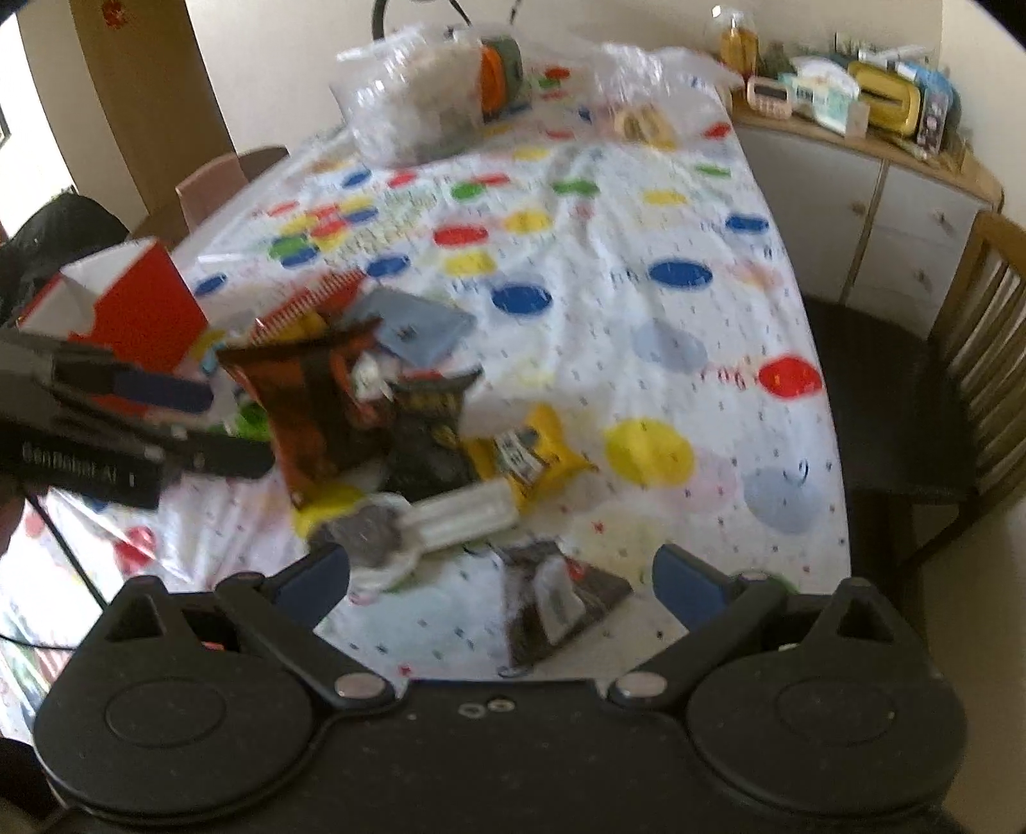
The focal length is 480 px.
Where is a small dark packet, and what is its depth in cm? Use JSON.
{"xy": [429, 461], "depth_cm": 22.5}
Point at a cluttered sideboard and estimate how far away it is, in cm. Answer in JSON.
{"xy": [874, 224], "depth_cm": 54.8}
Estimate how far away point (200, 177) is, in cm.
67.2
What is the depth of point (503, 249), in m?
0.36
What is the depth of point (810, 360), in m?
0.25
